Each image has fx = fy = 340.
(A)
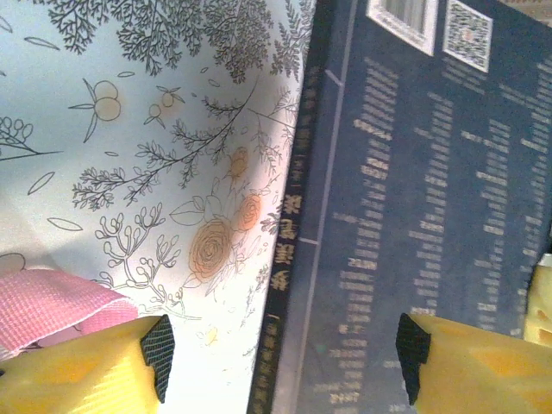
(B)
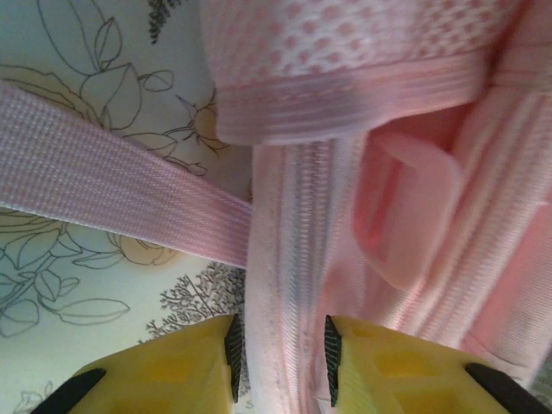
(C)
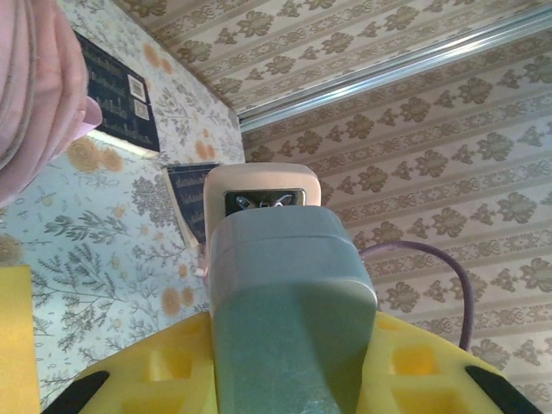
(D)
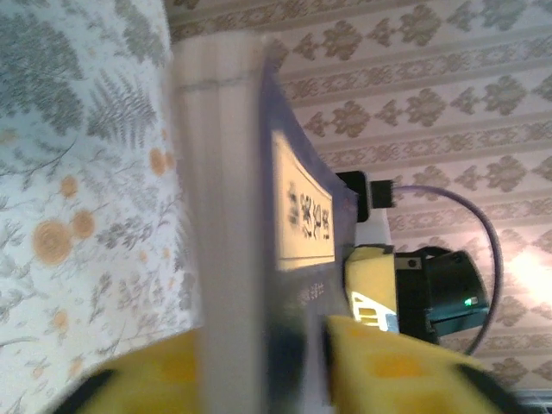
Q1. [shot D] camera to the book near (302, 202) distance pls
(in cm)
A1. 11

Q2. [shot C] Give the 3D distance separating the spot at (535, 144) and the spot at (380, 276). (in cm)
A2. 44

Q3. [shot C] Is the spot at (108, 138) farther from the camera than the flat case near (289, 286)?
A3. Yes.

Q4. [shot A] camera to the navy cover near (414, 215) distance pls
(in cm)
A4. 12

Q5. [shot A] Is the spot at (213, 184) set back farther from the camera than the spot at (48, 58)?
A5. Yes.

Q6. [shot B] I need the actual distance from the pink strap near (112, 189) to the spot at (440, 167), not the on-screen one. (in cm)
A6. 10

